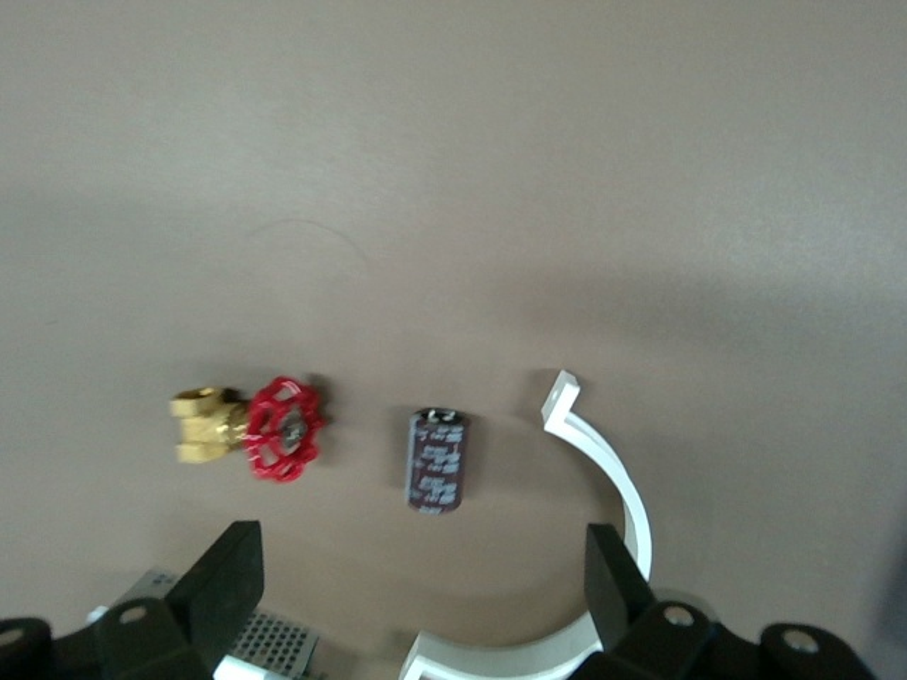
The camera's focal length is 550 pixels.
> If a vertical line swept across the image from right to left, which would it hit last: the electrolytic capacitor or the red wheel?
1) the electrolytic capacitor
2) the red wheel
2
> Which side edge of the image is the electrolytic capacitor not nearer to than the white curved strip, right or left?
1) left
2) right
2
> A hand reaching in from which edge of the photo is less likely to knock the white curved strip, right or left?
1) right
2) left
2
